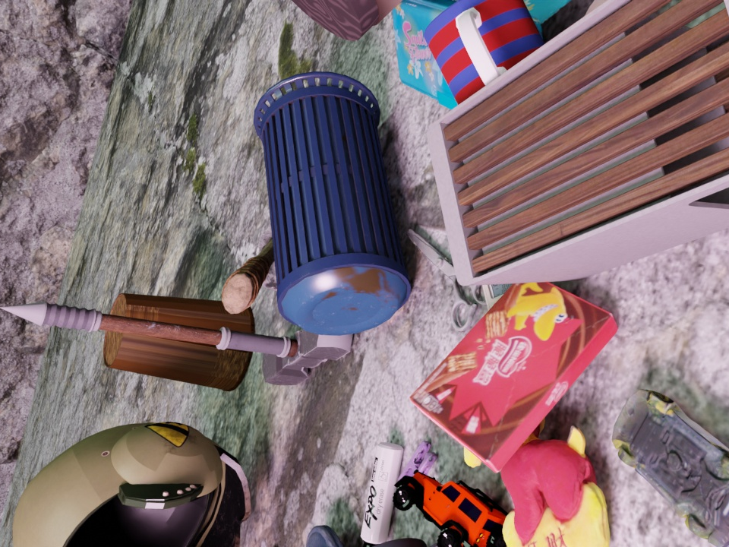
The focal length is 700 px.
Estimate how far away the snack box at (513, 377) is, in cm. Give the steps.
Edges: (579, 296), (456, 441)
Physical span ≈ 13.6 cm
Span in the image = sqrt((579 - 456)^2 + (441 - 296)^2) = 190 px
Depth = focal length * physical span / span in the image = 700 * 13.6 / 190 = 50.1 cm
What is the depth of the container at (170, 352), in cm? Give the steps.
Edges: (105, 333), (250, 362)
Physical span ≈ 20.7 cm
Span in the image = sqrt((250 - 105)^2 + (362 - 333)^2) = 148 px
Depth = focal length * physical span / span in the image = 700 * 20.7 / 148 = 97.9 cm
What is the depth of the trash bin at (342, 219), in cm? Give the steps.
Edges: (312, 72), (349, 334)
Physical span ≈ 27.4 cm
Span in the image = sqrt((349 - 312)^2 + (334 - 72)^2) = 265 px
Depth = focal length * physical span / span in the image = 700 * 27.4 / 265 = 72.4 cm
